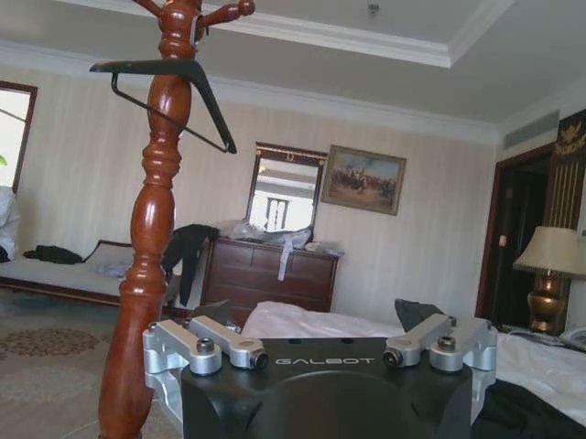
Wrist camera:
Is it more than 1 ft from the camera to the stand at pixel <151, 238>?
Yes

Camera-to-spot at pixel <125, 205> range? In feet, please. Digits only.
12.3

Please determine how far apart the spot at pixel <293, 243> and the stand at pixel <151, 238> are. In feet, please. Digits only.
8.6

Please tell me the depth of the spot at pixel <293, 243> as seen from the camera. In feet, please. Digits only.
10.8

